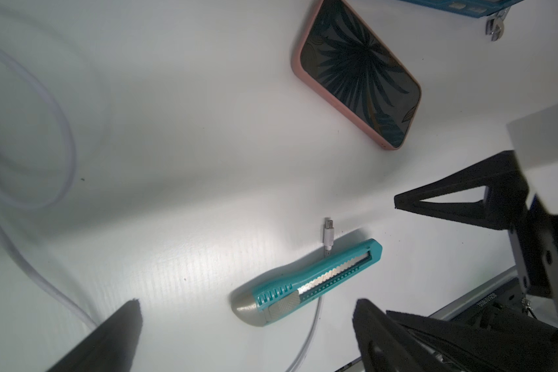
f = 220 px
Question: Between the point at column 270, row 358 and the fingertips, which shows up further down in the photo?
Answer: The point at column 270, row 358

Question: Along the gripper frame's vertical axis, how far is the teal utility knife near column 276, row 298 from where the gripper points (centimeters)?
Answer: 8.2 cm down

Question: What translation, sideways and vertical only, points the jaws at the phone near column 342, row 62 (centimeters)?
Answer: 8.6 cm right, 8.9 cm up

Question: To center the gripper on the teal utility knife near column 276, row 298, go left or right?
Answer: Right

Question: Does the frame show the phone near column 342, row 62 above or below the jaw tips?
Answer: Above

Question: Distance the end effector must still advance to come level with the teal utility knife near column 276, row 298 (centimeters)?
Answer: 6.6 cm

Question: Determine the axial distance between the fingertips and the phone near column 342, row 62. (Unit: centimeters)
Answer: 15.9 cm

